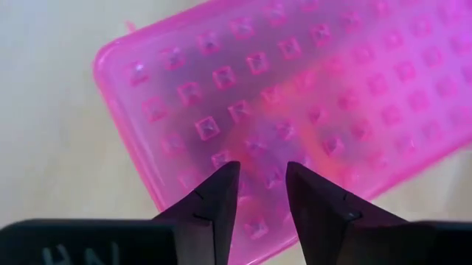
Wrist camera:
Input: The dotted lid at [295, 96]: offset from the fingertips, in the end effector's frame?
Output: right 0.025 m / up 0.027 m / forward 0.052 m
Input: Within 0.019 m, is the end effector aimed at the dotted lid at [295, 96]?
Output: no
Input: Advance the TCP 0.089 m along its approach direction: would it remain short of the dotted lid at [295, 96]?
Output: no
